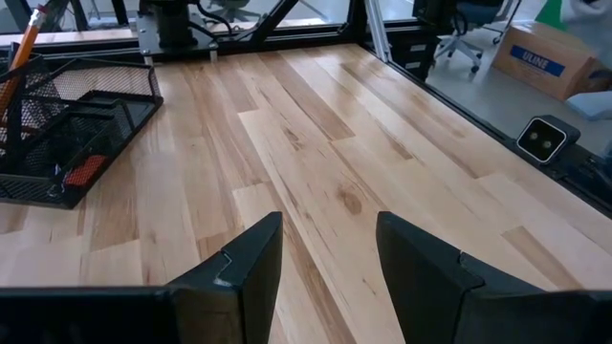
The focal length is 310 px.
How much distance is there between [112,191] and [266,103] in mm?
234

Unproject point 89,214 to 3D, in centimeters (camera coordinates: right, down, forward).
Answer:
(-20.1, 3.6, 28.2)

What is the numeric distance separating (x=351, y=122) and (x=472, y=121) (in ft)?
0.630

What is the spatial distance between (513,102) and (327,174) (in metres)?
2.971

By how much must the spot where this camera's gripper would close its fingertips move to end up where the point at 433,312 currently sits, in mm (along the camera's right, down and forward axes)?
(18, 12, -40)

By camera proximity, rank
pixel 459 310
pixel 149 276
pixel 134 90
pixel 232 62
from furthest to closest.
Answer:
pixel 232 62 → pixel 134 90 → pixel 149 276 → pixel 459 310

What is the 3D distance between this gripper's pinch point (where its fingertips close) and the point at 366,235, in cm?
18.8

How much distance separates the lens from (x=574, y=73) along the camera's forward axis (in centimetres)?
260.5

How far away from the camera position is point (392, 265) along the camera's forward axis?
9.1 cm

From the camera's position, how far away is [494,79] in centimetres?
300.0

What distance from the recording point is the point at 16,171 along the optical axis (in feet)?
0.943

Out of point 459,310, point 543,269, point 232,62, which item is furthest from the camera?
point 232,62

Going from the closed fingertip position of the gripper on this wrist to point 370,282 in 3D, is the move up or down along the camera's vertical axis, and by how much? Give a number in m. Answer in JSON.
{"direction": "down", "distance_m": 0.069}

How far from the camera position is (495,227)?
307mm

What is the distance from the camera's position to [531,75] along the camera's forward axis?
2923 mm

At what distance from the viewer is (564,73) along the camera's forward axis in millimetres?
2664

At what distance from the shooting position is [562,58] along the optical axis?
8.731 feet

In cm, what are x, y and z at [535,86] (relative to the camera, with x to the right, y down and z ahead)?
(215.1, -83.5, 289.5)

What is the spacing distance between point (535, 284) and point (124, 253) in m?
0.349

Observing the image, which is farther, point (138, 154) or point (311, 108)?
point (311, 108)

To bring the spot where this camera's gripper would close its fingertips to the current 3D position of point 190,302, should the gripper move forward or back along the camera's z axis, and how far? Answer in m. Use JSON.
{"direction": "back", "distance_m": 0.071}

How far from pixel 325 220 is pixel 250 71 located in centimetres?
34.1

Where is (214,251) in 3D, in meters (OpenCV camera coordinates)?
(-0.080, 0.066, 0.264)

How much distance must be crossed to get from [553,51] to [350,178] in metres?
3.375

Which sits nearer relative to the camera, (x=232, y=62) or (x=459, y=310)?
(x=459, y=310)

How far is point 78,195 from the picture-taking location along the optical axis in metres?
0.291
